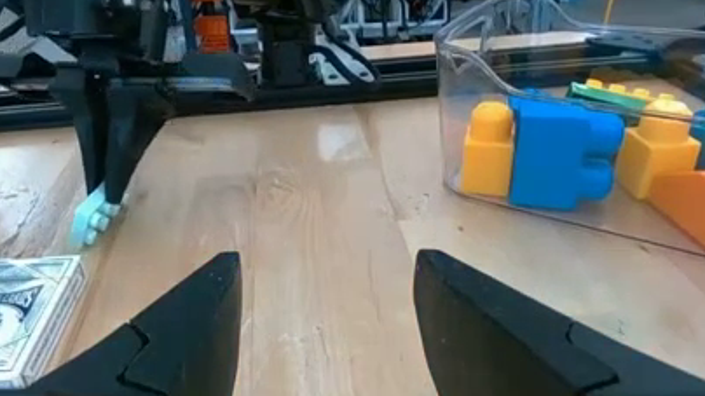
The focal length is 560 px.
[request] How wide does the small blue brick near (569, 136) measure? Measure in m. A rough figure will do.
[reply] 0.06
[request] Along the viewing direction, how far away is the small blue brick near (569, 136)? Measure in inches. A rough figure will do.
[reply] 13
